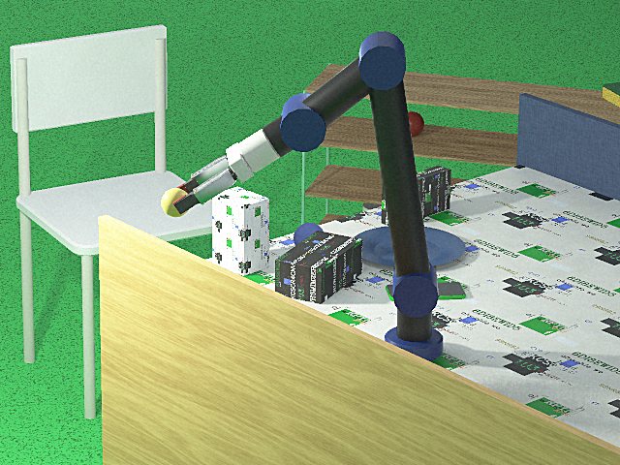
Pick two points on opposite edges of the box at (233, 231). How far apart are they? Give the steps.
Actual size ~ 11.8 cm
Edges: (212, 231), (268, 231)
Apparent size = 268 - 212 = 56 px
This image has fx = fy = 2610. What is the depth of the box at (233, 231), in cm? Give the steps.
Distance from the camera = focal length * actual size / apparent size = 2610 * 11.8 / 56 = 550.0 cm
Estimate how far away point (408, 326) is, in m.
4.958
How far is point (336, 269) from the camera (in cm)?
526.2
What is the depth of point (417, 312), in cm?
492.9
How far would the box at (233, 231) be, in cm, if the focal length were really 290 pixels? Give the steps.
Distance from the camera = focal length * actual size / apparent size = 290 * 11.8 / 56 = 61.1 cm
